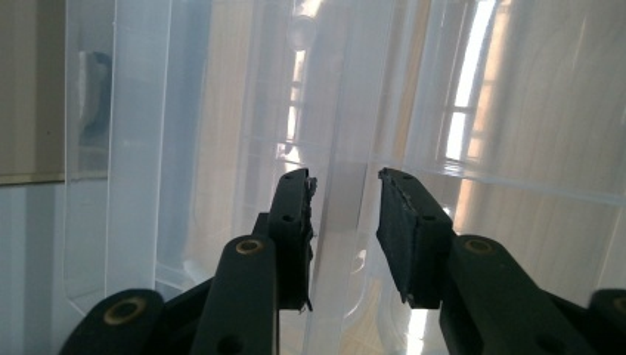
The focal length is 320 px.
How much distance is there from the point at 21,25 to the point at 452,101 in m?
1.268

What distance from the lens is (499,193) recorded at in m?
0.236

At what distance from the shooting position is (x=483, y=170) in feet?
0.789

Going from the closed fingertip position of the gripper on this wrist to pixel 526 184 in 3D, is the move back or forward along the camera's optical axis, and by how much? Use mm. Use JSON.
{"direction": "forward", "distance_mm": 113}

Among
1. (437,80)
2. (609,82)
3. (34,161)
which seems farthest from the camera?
(34,161)

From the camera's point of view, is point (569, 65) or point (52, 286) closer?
point (569, 65)

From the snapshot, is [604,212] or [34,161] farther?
[34,161]

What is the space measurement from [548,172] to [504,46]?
9.4cm

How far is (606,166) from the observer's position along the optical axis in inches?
8.04

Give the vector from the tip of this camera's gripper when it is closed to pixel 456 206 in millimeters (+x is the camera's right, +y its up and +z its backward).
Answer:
(103, -16, -138)

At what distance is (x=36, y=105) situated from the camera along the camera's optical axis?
3.321 ft

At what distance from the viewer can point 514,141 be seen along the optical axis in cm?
22.9

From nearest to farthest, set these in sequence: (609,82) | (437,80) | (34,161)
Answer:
(609,82)
(437,80)
(34,161)

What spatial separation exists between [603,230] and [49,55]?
4.521ft

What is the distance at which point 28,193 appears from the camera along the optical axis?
39.80 inches

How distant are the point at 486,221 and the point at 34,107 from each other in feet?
4.257

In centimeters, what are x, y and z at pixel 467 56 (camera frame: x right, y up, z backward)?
(11.6, 9.1, -24.1)

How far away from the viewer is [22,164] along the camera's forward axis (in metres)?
1.011

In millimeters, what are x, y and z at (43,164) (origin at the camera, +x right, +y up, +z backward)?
(-894, 39, -1053)

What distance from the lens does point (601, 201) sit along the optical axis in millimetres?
207

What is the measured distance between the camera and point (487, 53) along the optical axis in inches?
9.19

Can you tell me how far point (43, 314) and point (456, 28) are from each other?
1486 millimetres

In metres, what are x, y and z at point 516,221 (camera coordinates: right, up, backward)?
(0.148, -0.032, -0.232)

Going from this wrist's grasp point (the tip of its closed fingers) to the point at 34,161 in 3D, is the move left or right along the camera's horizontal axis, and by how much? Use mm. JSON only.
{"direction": "left", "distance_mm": 915}

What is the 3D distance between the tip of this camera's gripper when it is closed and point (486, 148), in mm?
176

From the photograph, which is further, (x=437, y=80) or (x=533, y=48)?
(x=437, y=80)

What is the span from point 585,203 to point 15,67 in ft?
4.448
